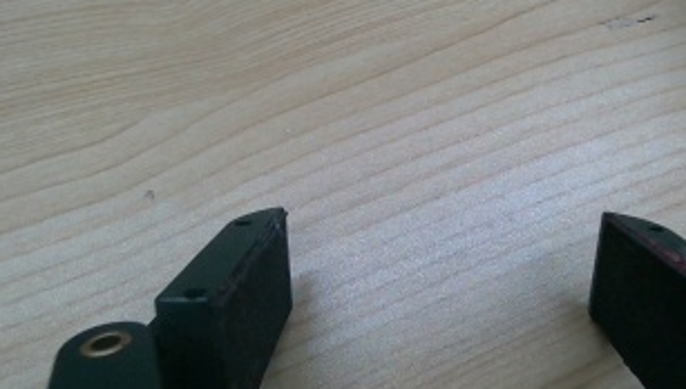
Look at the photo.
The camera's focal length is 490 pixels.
Query: Report the depth value at the spot at (347, 162). (Unit: centimeters) Digits only.
Result: 12.8
Query: Let me check the distance from the spot at (396, 43) to the spot at (633, 271). (Unit: centimeters) Digits only.
Result: 10.0
Query: How far do you reckon the spot at (318, 202) is from the spot at (405, 39)? (Unit: centimeters) Digits only.
Result: 6.2
